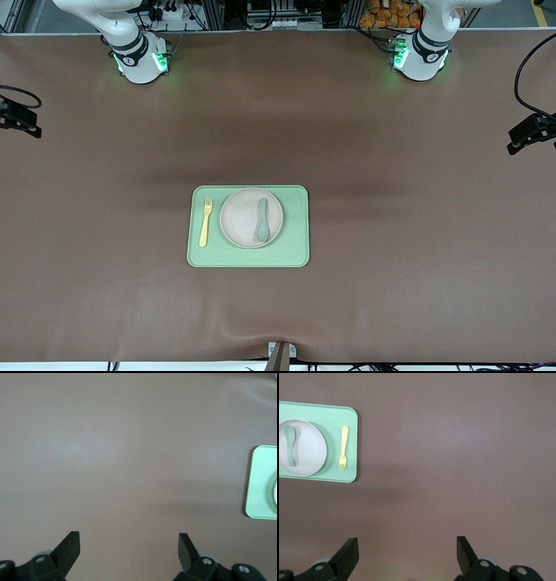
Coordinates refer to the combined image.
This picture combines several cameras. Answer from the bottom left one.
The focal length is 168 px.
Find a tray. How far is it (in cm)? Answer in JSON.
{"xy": [261, 481], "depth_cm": 60.2}
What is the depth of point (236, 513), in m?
0.615
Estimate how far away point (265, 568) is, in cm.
62.8
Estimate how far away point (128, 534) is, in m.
0.620
